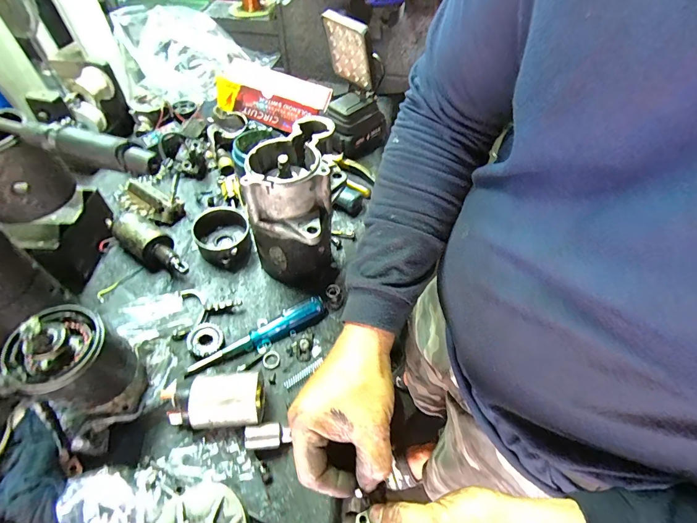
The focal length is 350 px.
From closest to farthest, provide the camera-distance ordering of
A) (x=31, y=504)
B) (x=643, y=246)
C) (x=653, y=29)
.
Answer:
1. (x=653, y=29)
2. (x=643, y=246)
3. (x=31, y=504)

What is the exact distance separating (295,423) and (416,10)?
2.581 ft

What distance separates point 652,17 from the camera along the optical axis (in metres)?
0.141

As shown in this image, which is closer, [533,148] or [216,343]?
[533,148]

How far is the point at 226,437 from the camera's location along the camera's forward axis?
385 mm

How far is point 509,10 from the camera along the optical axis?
0.222 metres

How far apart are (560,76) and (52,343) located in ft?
1.386

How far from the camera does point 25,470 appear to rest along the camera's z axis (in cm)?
33.5

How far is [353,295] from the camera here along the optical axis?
318mm

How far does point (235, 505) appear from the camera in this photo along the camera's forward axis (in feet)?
1.088

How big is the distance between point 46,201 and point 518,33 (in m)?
0.453

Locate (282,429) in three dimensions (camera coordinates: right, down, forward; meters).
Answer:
(-0.074, 0.186, 0.386)

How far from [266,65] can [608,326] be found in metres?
0.794

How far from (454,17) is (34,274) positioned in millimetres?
496

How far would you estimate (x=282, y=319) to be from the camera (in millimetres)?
460

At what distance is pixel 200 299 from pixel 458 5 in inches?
17.48

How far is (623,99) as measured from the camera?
0.161 meters

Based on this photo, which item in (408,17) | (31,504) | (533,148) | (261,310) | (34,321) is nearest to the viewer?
(533,148)

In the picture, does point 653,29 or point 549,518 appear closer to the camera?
point 653,29

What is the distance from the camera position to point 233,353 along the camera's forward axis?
444mm

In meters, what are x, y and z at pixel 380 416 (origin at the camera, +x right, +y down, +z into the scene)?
(0.025, 0.120, 0.267)

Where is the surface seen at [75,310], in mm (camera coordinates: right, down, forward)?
(-261, 46, 332)

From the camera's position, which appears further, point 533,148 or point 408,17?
point 408,17
